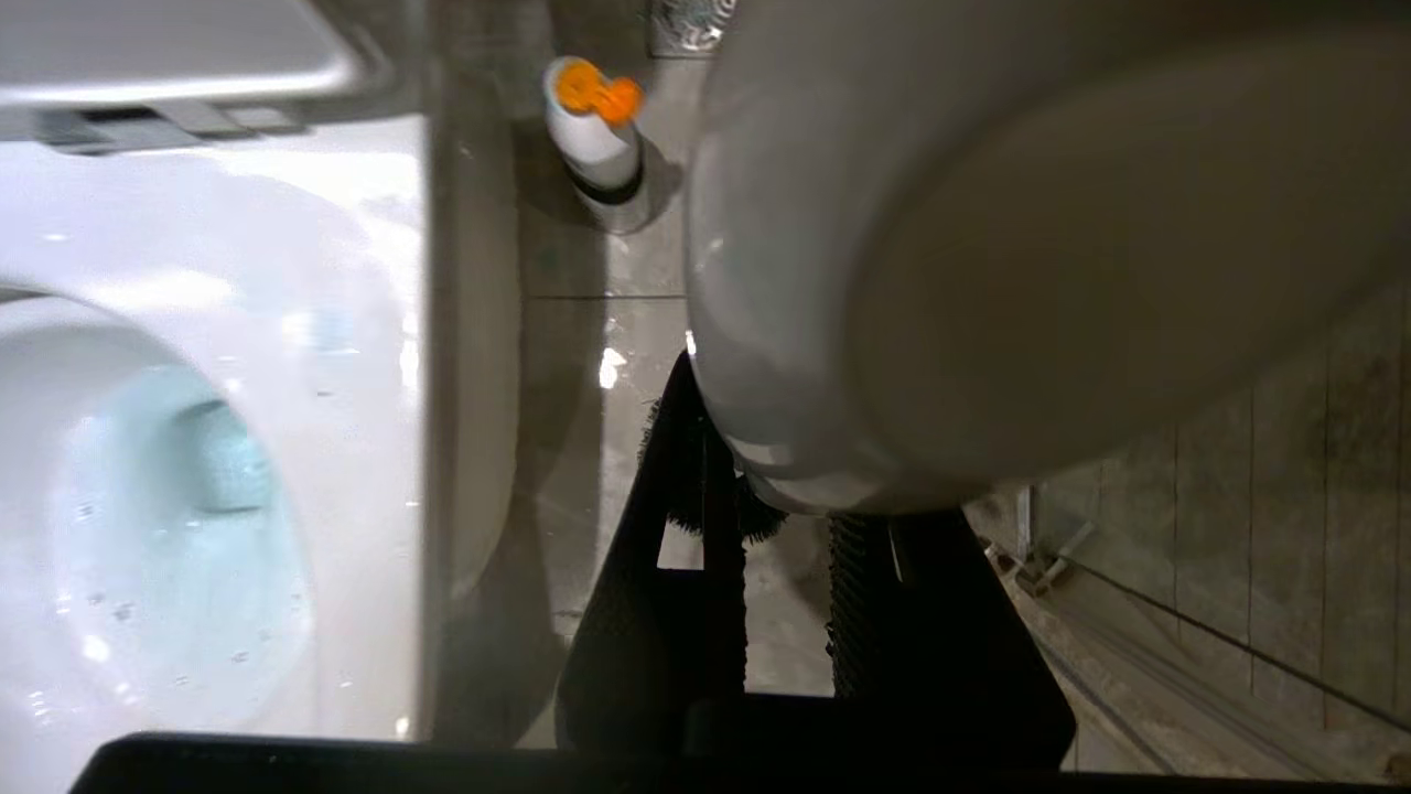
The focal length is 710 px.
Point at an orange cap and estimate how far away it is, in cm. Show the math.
Location: (585, 92)
Edge pixels: (556, 77), (636, 111)
Span in the image = sqrt((636 - 556)^2 + (111 - 77)^2) = 87 px
True span: about 5.8 cm
Distance = focal length * true span / span in the image = 710 * 5.8 / 87 = 47.3 cm
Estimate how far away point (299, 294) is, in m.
0.289
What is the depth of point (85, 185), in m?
0.275
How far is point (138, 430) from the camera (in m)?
0.442
